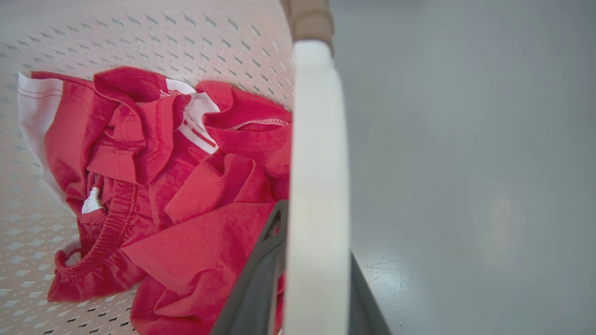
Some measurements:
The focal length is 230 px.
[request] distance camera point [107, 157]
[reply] about 17.2 centimetres
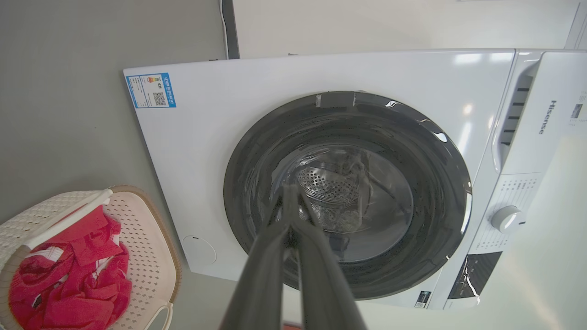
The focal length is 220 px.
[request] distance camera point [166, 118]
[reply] about 47.0 centimetres
